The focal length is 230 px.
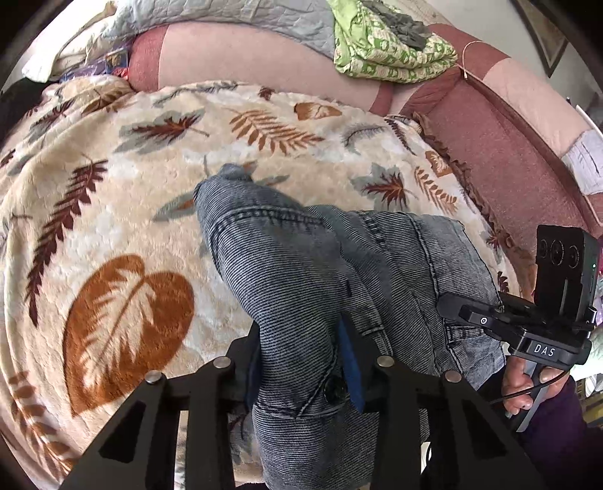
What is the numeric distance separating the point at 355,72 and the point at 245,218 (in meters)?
0.58

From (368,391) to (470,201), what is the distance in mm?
676

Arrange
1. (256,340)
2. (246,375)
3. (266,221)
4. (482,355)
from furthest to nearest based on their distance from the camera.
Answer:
(482,355) → (266,221) → (256,340) → (246,375)

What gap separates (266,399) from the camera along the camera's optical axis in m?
0.09

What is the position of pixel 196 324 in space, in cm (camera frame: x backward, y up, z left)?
(-15.6, -4.9, 7.8)

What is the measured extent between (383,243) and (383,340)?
7.5 cm

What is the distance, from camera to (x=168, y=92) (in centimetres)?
33.6

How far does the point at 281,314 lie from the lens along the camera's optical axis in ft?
0.33

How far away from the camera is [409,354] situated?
0.409 ft

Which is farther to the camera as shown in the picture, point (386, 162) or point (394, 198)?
point (386, 162)

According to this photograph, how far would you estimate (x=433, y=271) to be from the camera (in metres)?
0.16

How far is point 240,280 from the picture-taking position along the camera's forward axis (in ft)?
0.36

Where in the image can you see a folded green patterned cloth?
(388, 49)

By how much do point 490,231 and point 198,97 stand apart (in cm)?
75.7

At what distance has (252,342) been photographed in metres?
0.09

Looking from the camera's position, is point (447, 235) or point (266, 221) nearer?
point (266, 221)

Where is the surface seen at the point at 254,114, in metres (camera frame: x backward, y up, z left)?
(-0.355, 0.264, 0.084)

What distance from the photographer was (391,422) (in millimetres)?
49

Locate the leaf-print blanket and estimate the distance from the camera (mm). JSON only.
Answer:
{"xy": [113, 189], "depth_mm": 193}
